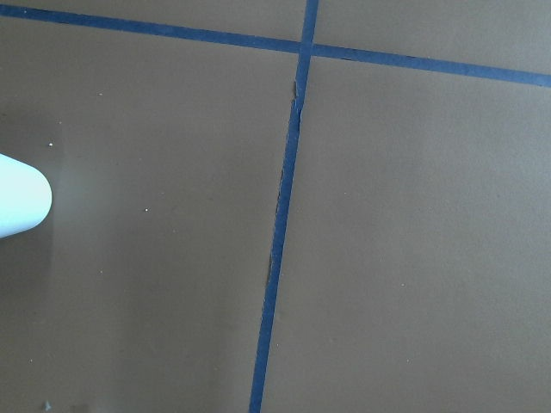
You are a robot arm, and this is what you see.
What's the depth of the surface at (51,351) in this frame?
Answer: The surface at (51,351) is at a depth of 343mm.
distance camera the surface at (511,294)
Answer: The distance between the lens and the surface at (511,294) is 338mm.
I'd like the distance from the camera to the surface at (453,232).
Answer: The z-distance from the camera to the surface at (453,232) is 339mm.
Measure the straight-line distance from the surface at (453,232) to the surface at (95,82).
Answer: distance from the surface at (453,232) to the surface at (95,82) is roughly 333mm
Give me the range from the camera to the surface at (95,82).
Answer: The camera's distance to the surface at (95,82) comes out to 343mm.
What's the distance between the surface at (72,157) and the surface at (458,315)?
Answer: The segment joining the surface at (72,157) and the surface at (458,315) has a length of 357mm.
